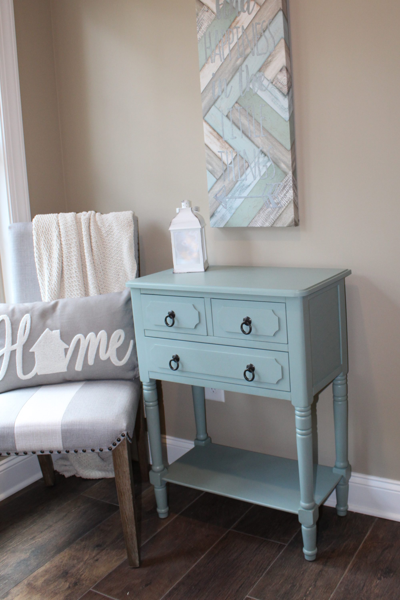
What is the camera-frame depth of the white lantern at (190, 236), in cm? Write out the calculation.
Edge pixels: (185, 200), (190, 272)
True size across the view ≈ 24.8 cm
Apparent size = √((190 − 185)² + (272 − 200)²) = 72 px
Focal length ≈ 510 px
Depth = focal length × true size / apparent size = 510 × 24.8 / 72 = 175.7 cm
